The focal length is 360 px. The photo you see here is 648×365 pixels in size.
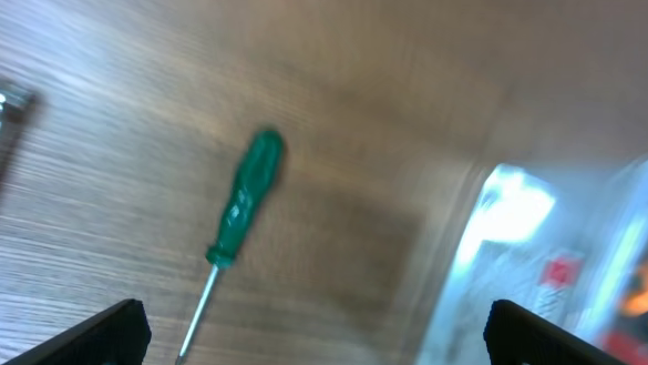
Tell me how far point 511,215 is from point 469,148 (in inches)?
2.24

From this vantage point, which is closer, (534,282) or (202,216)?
(202,216)

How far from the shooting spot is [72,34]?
166 mm

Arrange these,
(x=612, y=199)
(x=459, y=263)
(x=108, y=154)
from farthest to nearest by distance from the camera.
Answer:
(x=612, y=199)
(x=459, y=263)
(x=108, y=154)

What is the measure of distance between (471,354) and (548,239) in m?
0.096

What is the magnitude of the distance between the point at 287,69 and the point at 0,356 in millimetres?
200

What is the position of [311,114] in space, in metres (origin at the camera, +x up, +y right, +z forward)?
(0.037, -0.007, 0.200)

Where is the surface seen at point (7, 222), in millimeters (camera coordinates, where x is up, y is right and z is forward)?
(-19, -148, 164)

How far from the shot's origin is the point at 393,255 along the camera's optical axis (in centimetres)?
22.0

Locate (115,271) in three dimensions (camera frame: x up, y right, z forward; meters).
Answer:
(-0.045, -0.105, 0.178)

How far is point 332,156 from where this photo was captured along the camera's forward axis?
20.5cm

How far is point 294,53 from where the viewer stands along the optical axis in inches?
7.67

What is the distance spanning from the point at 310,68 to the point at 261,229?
0.092 metres

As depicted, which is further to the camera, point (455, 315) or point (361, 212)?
point (455, 315)

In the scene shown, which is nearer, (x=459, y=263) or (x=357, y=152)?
(x=357, y=152)

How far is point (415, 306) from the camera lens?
0.743 ft

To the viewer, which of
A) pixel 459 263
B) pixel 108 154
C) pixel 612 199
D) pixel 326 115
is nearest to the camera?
pixel 108 154

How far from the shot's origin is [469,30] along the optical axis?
0.222m

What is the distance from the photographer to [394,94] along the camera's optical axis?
0.696 ft

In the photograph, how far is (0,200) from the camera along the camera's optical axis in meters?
0.163

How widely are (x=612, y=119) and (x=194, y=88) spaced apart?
0.930 ft

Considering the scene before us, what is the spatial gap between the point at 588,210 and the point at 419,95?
15.8 centimetres

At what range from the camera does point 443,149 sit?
22.3cm
